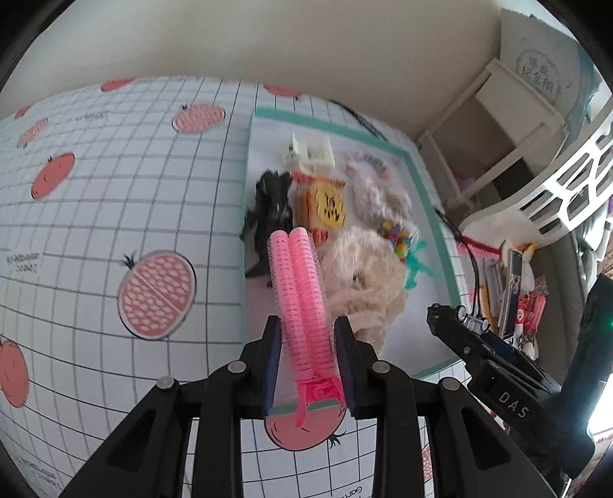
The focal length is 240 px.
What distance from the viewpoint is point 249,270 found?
17.8 cm

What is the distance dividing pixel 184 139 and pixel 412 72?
366 millimetres

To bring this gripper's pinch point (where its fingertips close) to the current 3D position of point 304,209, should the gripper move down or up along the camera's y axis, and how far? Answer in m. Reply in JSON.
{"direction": "up", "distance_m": 0.074}

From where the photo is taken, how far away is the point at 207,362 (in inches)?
5.57

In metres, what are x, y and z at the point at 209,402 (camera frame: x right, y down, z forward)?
(-0.030, 0.045, 0.058)

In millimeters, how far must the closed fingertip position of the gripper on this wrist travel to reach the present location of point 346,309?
38

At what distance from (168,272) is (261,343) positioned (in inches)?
4.22

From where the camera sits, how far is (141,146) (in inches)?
7.15

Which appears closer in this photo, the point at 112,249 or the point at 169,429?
the point at 169,429

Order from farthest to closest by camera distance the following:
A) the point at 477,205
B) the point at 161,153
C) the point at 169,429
the point at 477,205 → the point at 161,153 → the point at 169,429

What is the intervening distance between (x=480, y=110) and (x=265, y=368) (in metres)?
0.538

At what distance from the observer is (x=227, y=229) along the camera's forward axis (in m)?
0.186

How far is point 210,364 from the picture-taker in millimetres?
142

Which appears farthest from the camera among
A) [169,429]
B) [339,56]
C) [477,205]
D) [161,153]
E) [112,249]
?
[477,205]

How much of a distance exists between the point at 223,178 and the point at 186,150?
0.056 metres

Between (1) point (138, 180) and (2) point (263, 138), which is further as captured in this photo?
(2) point (263, 138)

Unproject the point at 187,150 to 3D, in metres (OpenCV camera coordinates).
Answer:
(-0.120, -0.109, 0.200)

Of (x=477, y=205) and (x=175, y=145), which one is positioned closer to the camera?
(x=175, y=145)

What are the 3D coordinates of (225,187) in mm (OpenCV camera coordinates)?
(-73, -63, 201)

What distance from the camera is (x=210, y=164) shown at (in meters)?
0.204

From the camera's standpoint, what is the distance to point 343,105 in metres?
0.342

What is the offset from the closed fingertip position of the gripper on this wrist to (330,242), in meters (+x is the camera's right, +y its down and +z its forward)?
(0.019, -0.045, 0.042)

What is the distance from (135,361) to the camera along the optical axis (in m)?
0.119

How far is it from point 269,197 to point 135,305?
135 mm

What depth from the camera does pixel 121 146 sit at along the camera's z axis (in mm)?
172

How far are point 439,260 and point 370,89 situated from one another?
304 mm

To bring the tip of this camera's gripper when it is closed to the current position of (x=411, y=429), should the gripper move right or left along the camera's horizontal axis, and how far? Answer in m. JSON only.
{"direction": "right", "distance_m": 0.029}
